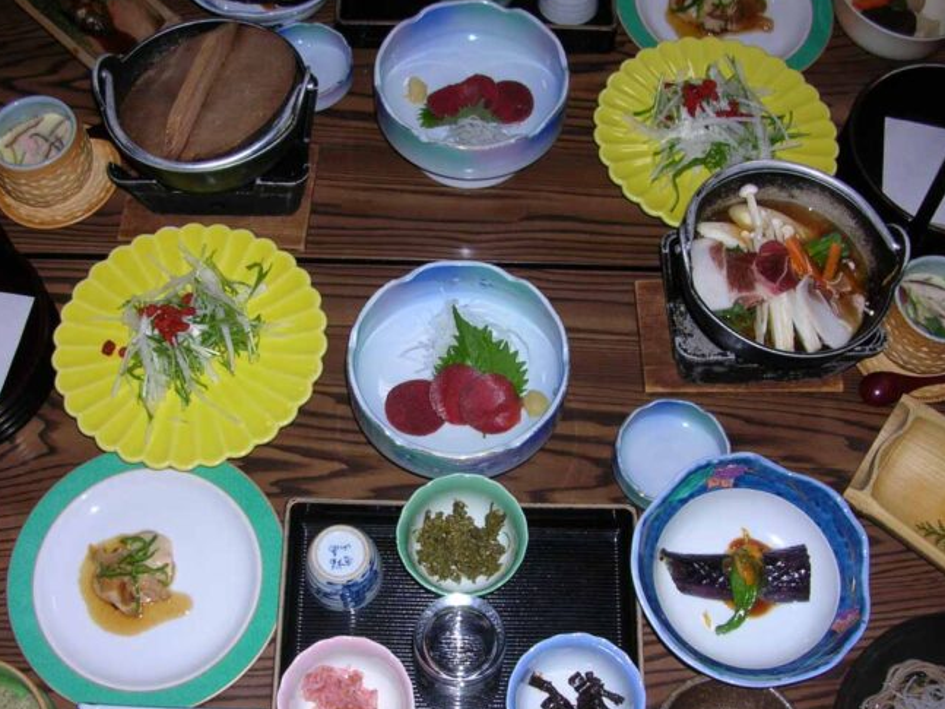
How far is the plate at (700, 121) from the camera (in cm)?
105.4
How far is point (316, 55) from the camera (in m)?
1.071
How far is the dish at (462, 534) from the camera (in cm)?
87.7
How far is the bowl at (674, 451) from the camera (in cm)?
92.8
